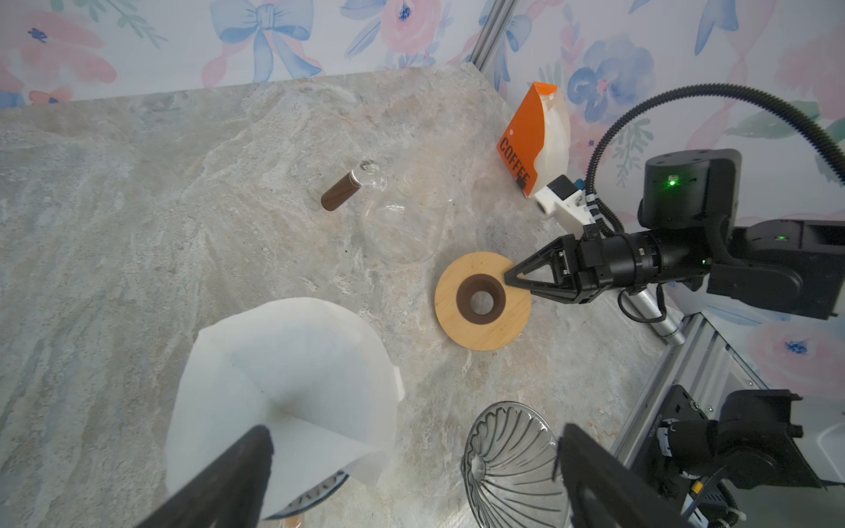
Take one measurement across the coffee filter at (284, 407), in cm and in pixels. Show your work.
Actual span ≈ 10.5 cm
Edges: (179, 382), (395, 434)
Apparent span = √((395 − 179)² + (434 − 382)²) = 222 px
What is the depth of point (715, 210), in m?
0.277
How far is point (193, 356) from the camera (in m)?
0.142
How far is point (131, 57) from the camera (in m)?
0.367
